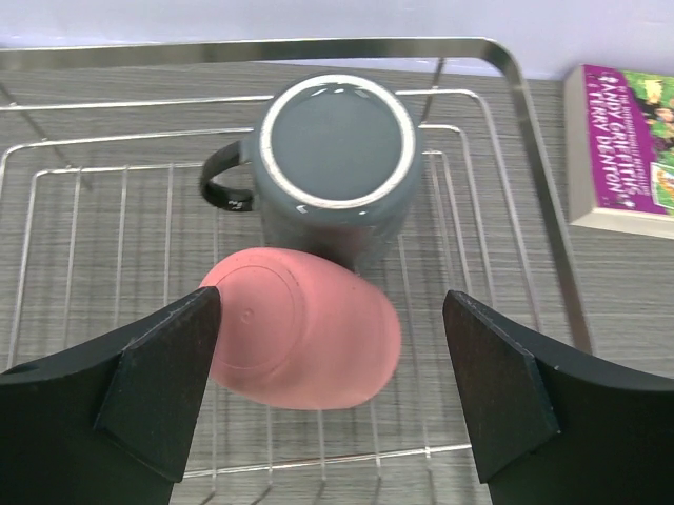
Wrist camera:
Suppose the dish rack near (111,234) gets flicked horizontally so it crosses the whole picture before leaving. Does it go left or right?
right
Sorting the dark grey mug and the pink cup by pixel row counted from the top, largest first, which ends up first in the list: the dark grey mug or the pink cup?
the pink cup
